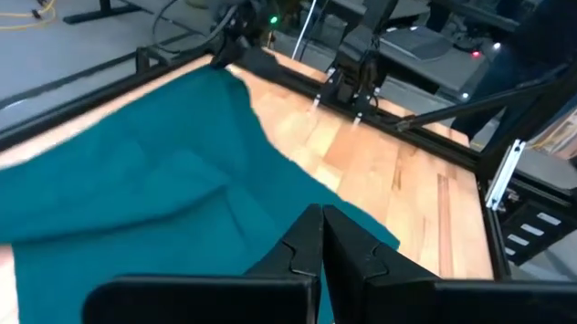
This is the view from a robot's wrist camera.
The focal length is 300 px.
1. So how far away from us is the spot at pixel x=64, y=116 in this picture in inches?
18.2 in
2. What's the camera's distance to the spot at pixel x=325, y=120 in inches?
26.4 in
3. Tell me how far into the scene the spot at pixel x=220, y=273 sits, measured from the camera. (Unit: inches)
14.6 in
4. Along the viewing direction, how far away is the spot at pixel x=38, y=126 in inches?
17.0 in
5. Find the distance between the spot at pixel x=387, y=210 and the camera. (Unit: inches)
20.1 in
